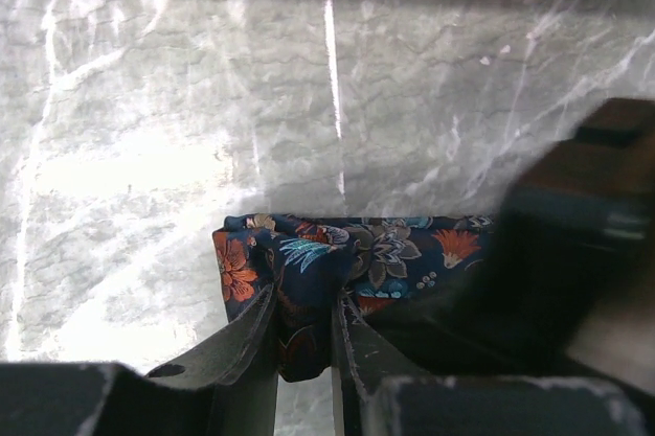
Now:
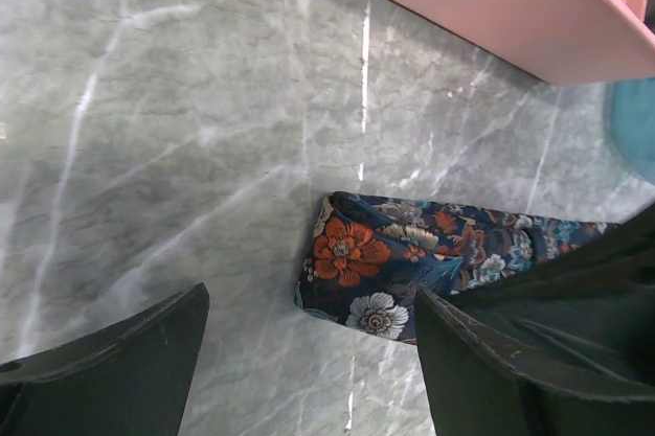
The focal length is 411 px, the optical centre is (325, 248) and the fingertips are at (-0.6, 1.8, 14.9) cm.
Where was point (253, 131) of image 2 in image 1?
[193, 160]
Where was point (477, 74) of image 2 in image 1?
[539, 20]
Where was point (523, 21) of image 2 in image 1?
out of view
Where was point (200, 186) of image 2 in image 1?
[143, 223]
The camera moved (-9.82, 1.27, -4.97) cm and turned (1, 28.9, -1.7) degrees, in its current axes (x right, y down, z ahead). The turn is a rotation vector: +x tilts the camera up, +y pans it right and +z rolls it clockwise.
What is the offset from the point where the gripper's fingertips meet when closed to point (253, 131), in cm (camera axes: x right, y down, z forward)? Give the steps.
Match in image 1: (193, 160)
Lens distortion: small
Without the rotation = (193, 160) rotated by (-1, -28.9, 1.7) degrees = (-105, 126)
Disparity in x = -105 - 253 = -358 px
Pixels from centre = -105 - 325 = -430 px
Depth = (focal length * move right - pixels from centre * move ahead) / disparity = (411 * (-9.82) - (-430) * (-4.97)) / (-358) = (-4036.02 - 2137.1) / (-358) = -6173.12 / (-358) = 17.2 cm
Right of the camera = (x - centre x) * depth / focal length = (253 - 325) * 17.2 / 411 = -3.0 cm
Down from the camera = (y - centre y) * depth / focal length = (131 - 248) * 17.2 / 411 = -4.9 cm
Offset = (right, down, depth) - fingertips = (-3.0, -4.9, 17.2) - (-0.6, 1.8, 14.9) = (-2.4, -6.7, 2.3) cm
Between the fingers? no
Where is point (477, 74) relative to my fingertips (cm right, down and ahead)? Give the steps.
Match in image 1: (539, 20)
Lens distortion: small
Without the rotation = (539, 20) rotated by (-1, -28.9, 1.7) degrees = (320, 58)
Disparity in x = 320 - 477 = -157 px
Pixels from centre = 320 - 325 = -5 px
Depth = (focal length * move right - pixels from centre * move ahead) / disparity = (411 * (-9.82) - (-5) * (-4.97)) / (-157) = (-4036.02 - 24.85) / (-157) = -4060.87 / (-157) = 25.9 cm
Right of the camera ~ 9.7 cm
Down from the camera ~ -11.1 cm
Offset = (right, down, depth) - fingertips = (9.7, -11.1, 25.9) - (-0.6, 1.8, 14.9) = (10.3, -12.9, 11.0) cm
Between the fingers? no
